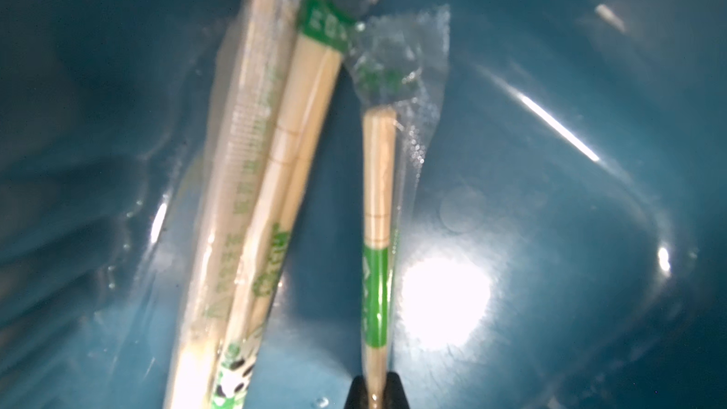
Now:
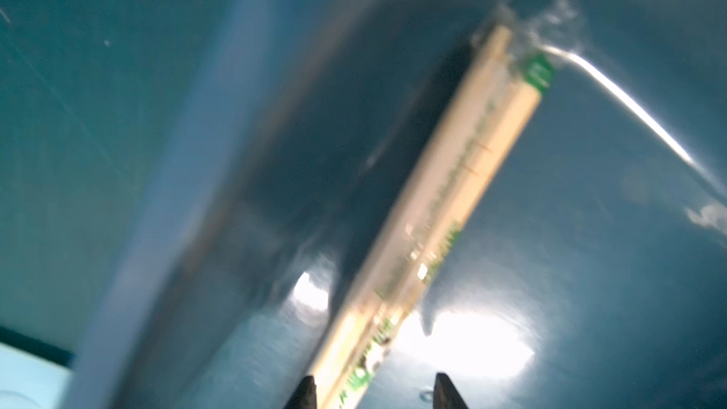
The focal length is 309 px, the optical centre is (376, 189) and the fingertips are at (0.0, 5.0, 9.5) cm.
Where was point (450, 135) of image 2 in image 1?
[233, 120]
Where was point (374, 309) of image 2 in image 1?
[218, 334]
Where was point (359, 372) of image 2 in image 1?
[219, 401]
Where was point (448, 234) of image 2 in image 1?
[271, 238]
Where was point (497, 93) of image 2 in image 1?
[278, 57]
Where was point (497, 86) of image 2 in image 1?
[276, 48]
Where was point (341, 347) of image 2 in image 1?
[189, 385]
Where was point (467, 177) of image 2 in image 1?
[270, 168]
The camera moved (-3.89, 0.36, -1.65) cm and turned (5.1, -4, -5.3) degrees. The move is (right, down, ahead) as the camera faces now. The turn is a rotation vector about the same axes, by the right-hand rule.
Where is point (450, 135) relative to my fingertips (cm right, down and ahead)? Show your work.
In image 1: (233, 120)
Lens distortion: small
With the camera's turn undone = (233, 120) rotated by (-5.1, 4, 5.3) degrees = (266, 139)
Parallax in x = 266 - 450 = -184 px
Pixels from centre = 266 - 376 = -110 px
Depth = (focal length * move right - pixels from centre * move ahead) / parallax = (309 * (-3.89) - (-110) * (-1.65)) / (-184) = (-1202.01 - 181.5) / (-184) = -1383.51 / (-184) = 7.5 cm
Right of the camera = (x - centre x) * depth / focal length = (450 - 376) * 7.5 / 309 = 1.8 cm
Down from the camera = (y - centre y) * depth / focal length = (135 - 189) * 7.5 / 309 = -1.3 cm
Offset = (right, down, depth) - fingertips = (1.8, -1.3, 7.5) - (0.0, 5.0, 9.5) = (1.8, -6.3, -2.0) cm
Would the fingertips close on that exact spot? no
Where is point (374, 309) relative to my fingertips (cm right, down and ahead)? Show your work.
In image 1: (218, 334)
Lens distortion: small
With the camera's turn undone = (218, 334) rotated by (-5.1, 4, 5.3) degrees = (224, 349)
Parallax in x = 224 - 374 = -150 px
Pixels from centre = 224 - 376 = -152 px
Depth = (focal length * move right - pixels from centre * move ahead) / parallax = (309 * (-3.89) - (-152) * (-1.65)) / (-150) = (-1202.01 - 250.8) / (-150) = -1452.81 / (-150) = 9.7 cm
Right of the camera ~ 0.0 cm
Down from the camera ~ 3.5 cm
Offset = (right, down, depth) - fingertips = (0.0, 3.5, 9.7) - (0.0, 5.0, 9.5) = (0.0, -1.5, 0.2) cm
Would the fingertips close on that exact spot? maybe
